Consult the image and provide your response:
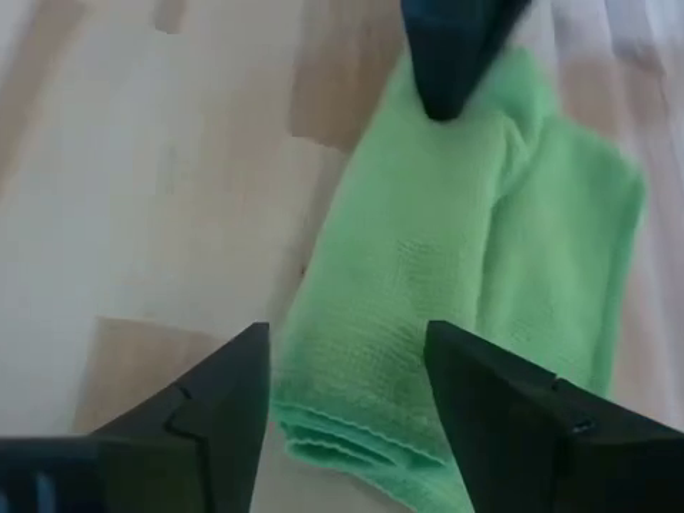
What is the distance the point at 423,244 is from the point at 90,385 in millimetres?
103

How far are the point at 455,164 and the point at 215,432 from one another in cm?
13.0

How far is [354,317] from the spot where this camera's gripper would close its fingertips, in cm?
1.9

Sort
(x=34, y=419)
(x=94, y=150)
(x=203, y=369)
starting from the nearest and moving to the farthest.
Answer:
(x=203, y=369)
(x=34, y=419)
(x=94, y=150)

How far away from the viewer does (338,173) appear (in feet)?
0.559

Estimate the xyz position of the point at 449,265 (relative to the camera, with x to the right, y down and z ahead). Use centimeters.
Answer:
(3.2, 0.3, 14.3)

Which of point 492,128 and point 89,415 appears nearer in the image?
point 89,415

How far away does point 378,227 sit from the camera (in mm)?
145

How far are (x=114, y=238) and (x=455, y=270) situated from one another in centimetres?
10.2

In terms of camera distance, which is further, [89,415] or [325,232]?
[325,232]

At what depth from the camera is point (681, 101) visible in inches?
11.49

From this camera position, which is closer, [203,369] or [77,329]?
[203,369]

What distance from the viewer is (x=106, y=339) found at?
0.120m

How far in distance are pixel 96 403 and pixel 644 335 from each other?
0.218 metres

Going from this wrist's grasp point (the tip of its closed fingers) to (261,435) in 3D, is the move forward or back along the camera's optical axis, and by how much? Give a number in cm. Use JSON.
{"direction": "back", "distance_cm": 2.1}

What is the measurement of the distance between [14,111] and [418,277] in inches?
5.12

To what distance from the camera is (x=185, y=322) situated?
0.427 ft

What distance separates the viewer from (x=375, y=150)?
0.528 ft

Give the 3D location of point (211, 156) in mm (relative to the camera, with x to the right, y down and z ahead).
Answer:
(-44, -34, 151)

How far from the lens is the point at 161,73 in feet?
0.502

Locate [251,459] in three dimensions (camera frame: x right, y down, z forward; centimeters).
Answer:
(-1.6, 3.6, 8.1)

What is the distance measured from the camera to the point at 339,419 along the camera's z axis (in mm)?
116

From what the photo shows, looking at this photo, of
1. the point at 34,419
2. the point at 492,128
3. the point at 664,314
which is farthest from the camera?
the point at 664,314

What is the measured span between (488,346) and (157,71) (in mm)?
136

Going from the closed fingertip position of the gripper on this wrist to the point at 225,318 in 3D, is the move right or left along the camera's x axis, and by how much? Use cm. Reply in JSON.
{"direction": "left", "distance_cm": 3.6}

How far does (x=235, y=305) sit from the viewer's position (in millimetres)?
138

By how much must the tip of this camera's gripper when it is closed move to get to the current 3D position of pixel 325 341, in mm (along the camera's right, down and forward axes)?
(-5, 4, 14)
